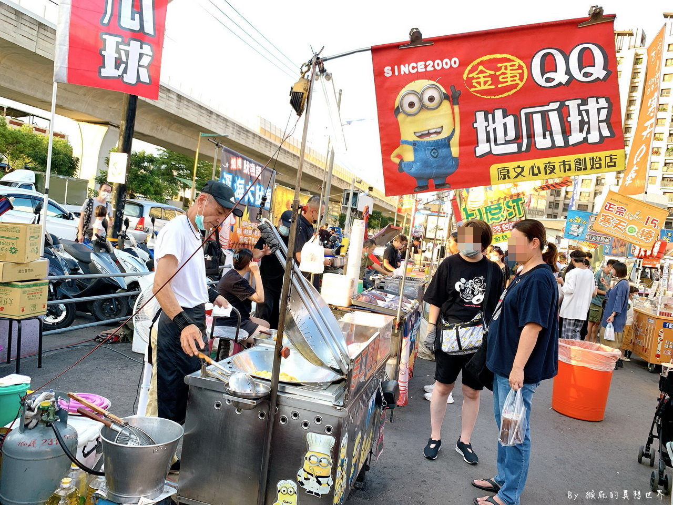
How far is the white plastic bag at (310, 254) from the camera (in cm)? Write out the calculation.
Edges: (316, 234), (311, 273)
True size ≈ 36.7 cm
Size in the image = √((316 - 311)² + (273 - 234)²) = 39 px
Focal length ≈ 460 px
Distance from the camera = focal length × true size / size in the image = 460 × 36.7 / 39 = 432.9 cm
